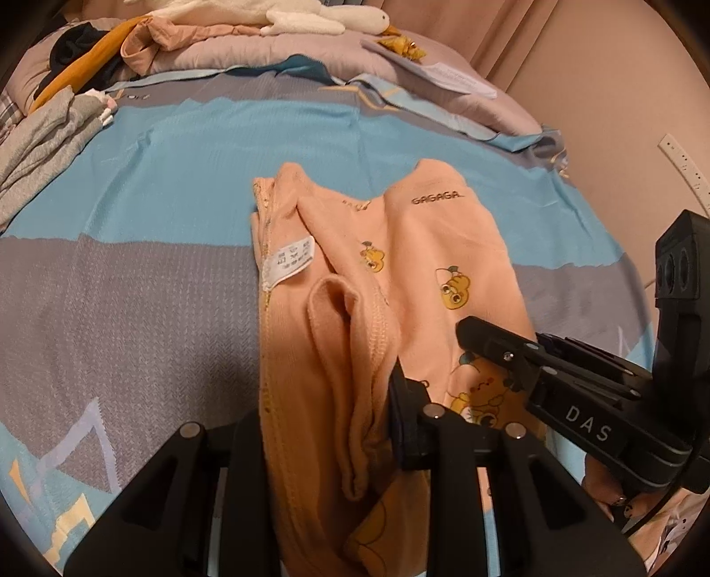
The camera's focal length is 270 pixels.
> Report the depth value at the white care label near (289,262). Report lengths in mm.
126
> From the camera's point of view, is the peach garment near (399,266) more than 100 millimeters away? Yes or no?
Yes.
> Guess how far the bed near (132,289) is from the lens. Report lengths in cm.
12.9
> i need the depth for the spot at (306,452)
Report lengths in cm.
7.5
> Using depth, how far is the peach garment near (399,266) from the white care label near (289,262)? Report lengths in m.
0.063
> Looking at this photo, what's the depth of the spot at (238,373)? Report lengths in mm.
129
